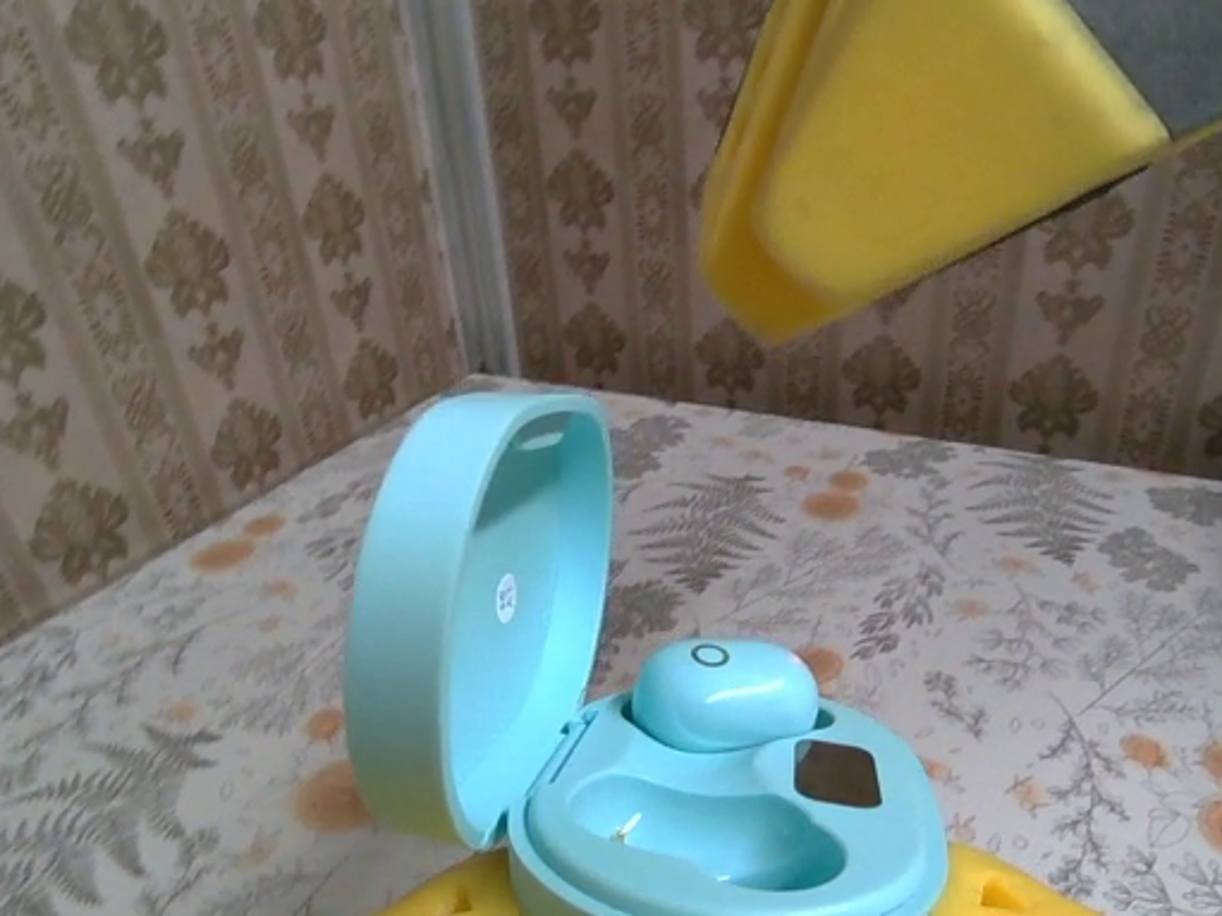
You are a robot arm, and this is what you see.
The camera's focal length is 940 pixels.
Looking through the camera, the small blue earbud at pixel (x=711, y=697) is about 9.8 centimetres away.
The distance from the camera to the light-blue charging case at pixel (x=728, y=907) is 6.8 centimetres.
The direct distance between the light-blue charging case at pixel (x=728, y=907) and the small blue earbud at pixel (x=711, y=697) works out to 3.3 centimetres.
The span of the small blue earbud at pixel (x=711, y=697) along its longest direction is 2.1 centimetres.
